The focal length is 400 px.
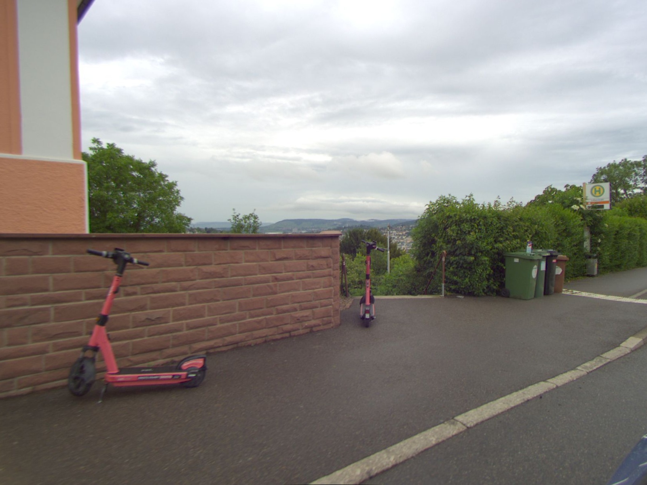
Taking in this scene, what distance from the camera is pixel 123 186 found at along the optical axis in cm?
2439

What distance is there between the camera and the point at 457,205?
9.23 metres

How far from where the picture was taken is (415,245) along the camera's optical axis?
10927 millimetres

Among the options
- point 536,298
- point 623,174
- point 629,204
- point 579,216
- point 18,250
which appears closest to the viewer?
point 18,250

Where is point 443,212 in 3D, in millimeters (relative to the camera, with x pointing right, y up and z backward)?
(2932, 700, -9709)

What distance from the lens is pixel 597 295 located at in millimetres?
9187

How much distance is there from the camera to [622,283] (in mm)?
12084

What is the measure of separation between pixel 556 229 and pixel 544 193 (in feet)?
155

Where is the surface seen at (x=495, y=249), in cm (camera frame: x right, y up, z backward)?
(387, -16, -891)

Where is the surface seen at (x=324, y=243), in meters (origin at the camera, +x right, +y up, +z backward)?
(0.03, -0.01, -5.92)

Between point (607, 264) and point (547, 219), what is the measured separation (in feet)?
23.1

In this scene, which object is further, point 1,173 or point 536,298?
point 536,298

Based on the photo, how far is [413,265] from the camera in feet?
44.6

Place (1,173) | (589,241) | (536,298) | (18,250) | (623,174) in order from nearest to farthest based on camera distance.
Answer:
(18,250), (1,173), (536,298), (589,241), (623,174)

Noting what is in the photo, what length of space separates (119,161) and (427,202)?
20390 millimetres

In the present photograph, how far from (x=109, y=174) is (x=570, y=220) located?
23801mm

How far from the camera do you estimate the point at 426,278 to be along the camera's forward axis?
1130 cm

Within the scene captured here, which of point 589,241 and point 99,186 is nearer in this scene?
point 589,241

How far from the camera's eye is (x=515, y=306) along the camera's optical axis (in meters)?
7.60

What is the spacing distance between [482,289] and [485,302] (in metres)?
0.97

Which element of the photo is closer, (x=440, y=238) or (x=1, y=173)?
(x=1, y=173)

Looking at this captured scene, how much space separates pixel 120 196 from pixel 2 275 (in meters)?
27.4

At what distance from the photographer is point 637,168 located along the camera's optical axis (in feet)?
198
